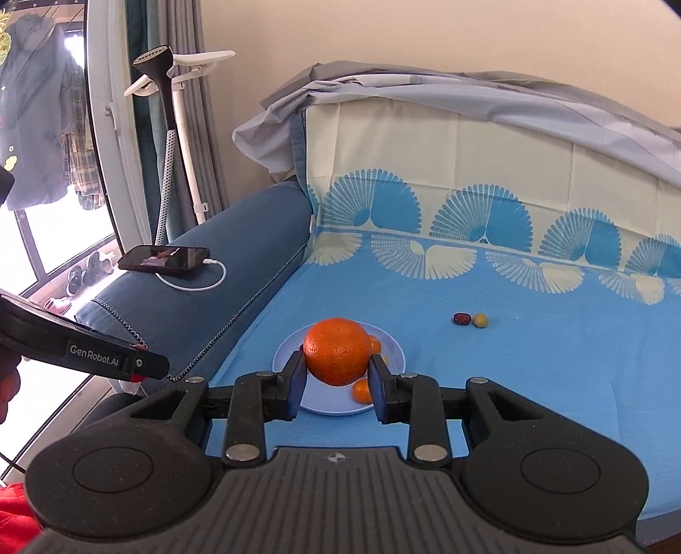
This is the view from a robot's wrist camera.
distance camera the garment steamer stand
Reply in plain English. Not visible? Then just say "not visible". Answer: The garment steamer stand sits about 76.2 centimeters away.
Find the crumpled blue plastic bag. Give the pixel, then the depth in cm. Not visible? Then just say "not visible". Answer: not visible
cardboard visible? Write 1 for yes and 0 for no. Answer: 0
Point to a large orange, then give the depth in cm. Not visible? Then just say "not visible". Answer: <337, 352>, 12.5 centimeters
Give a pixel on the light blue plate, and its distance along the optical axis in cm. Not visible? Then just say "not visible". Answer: <394, 347>, 49.2 centimeters
